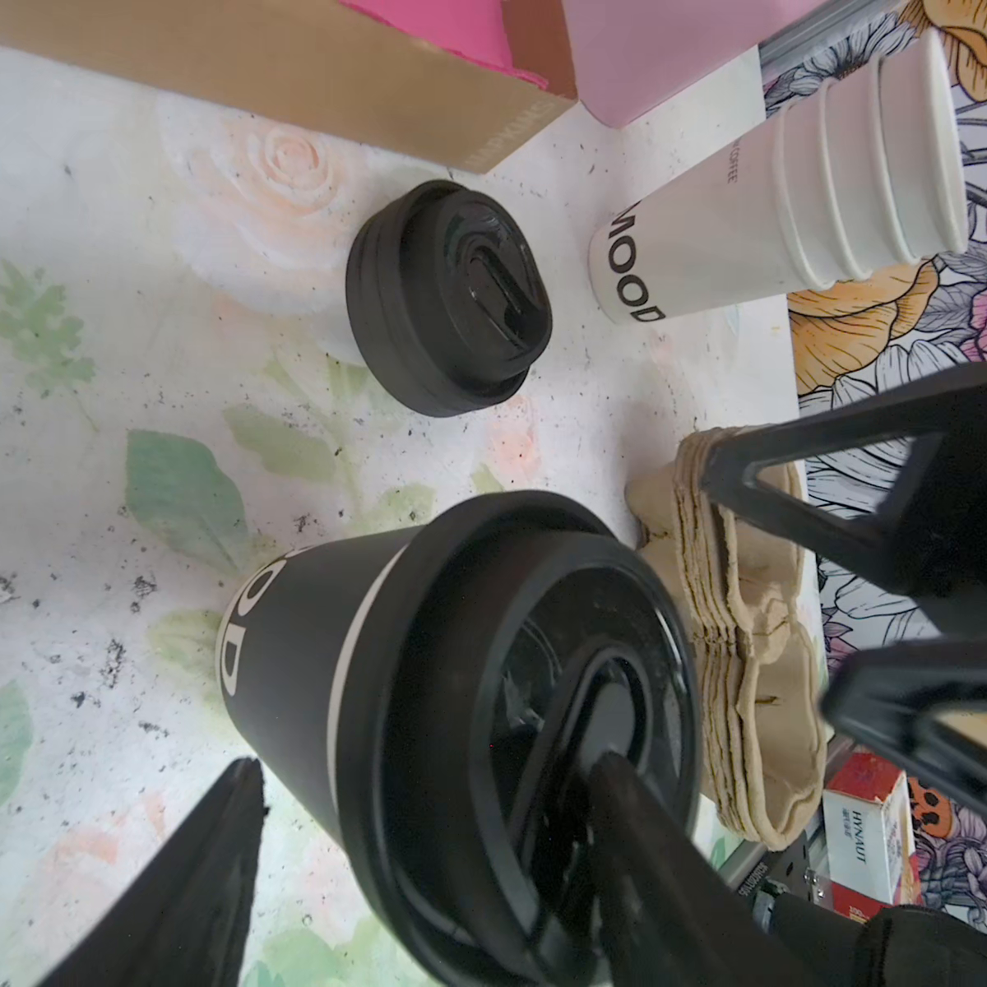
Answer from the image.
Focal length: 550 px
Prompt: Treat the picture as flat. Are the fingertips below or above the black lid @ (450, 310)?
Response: In the picture, the fingertips are below the black lid @ (450, 310).

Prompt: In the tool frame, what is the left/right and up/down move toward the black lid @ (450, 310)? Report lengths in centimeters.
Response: The in-plane displacement from the gripper axis to the black lid @ (450, 310) amounts to 0.7 centimeters to the right and 4.8 centimeters up.

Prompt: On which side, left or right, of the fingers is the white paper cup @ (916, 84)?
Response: I'm going with right.

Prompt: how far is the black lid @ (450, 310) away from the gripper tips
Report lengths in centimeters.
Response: Something like 15.4 centimeters.

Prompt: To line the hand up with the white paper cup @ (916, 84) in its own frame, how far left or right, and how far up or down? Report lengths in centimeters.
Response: Move the gripper 19.4 centimeters to the right and 12.0 centimeters up.

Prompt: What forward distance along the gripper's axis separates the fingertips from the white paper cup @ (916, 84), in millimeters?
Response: 200 millimeters ahead.

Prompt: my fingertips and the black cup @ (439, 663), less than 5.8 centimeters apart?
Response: Yes

